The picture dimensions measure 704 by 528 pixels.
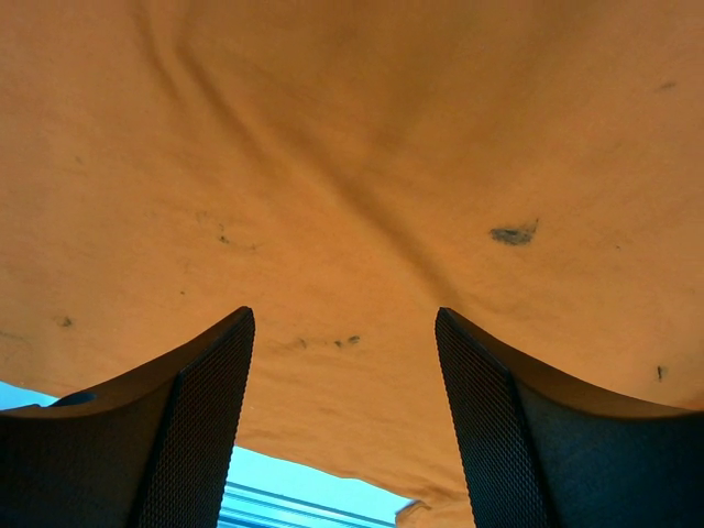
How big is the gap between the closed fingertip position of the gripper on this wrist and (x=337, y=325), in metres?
0.099

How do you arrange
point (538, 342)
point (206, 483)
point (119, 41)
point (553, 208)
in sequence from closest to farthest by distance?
point (206, 483) → point (119, 41) → point (553, 208) → point (538, 342)

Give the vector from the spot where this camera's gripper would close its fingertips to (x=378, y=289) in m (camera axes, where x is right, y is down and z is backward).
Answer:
(0.017, -0.006, -0.080)

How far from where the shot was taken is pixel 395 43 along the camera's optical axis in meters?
0.157

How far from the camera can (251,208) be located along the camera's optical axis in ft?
0.664

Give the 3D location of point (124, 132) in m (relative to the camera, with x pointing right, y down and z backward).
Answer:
(-0.097, -0.057, -0.182)

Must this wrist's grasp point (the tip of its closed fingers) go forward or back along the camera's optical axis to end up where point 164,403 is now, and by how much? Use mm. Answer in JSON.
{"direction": "back", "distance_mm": 72}

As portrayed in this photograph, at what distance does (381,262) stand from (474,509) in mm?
128

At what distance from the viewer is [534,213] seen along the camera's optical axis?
198mm

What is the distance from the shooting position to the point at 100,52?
162 mm

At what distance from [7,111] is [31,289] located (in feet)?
0.345

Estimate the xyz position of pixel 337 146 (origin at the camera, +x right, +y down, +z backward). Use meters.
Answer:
(-0.007, -0.051, -0.182)

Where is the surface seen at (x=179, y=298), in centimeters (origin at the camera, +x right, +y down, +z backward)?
(-9.6, 1.8, -23.9)

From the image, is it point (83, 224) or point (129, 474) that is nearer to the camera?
point (129, 474)

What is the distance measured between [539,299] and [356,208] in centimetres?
11.1

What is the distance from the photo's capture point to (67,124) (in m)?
0.180

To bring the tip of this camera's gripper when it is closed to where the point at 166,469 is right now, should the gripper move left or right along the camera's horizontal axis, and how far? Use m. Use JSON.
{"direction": "left", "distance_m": 0.031}

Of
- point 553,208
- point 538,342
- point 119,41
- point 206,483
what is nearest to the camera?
point 206,483

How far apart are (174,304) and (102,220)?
0.059 metres

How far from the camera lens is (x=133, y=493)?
0.224 feet

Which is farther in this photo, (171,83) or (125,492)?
(171,83)

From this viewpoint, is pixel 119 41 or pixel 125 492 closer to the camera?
pixel 125 492

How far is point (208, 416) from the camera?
0.330 ft

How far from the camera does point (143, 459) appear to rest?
0.070 meters

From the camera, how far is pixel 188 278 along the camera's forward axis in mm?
230

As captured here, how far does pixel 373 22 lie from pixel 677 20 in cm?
10.5

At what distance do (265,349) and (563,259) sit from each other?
17.3 centimetres
